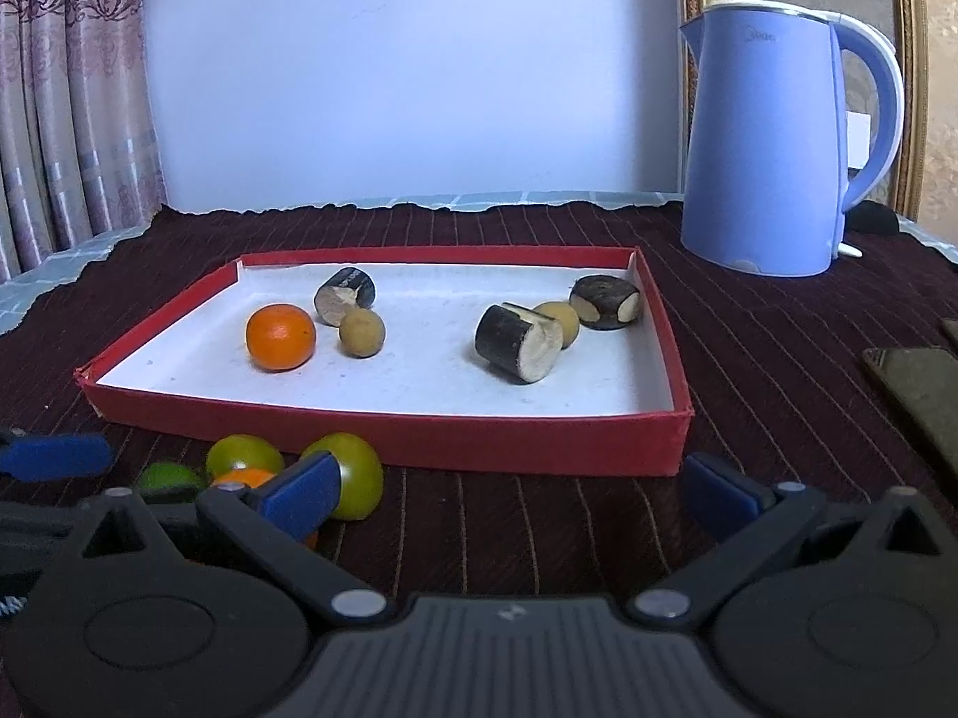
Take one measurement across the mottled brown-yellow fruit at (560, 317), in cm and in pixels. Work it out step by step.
Actual size ≈ 2.6 cm
Edge pixels: (549, 301), (575, 338)
Size in pixels = sqrt((575 - 549)^2 + (338 - 301)^2) = 45 px
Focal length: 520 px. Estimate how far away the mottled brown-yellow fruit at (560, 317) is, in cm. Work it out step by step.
Depth = focal length * actual size / size in pixels = 520 * 2.6 / 45 = 30.0 cm
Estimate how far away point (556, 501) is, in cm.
19.5
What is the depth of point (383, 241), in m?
0.508
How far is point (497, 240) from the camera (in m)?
0.492
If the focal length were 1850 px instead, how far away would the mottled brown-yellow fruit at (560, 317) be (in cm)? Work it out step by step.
Depth = focal length * actual size / size in pixels = 1850 * 2.6 / 45 = 106.9 cm
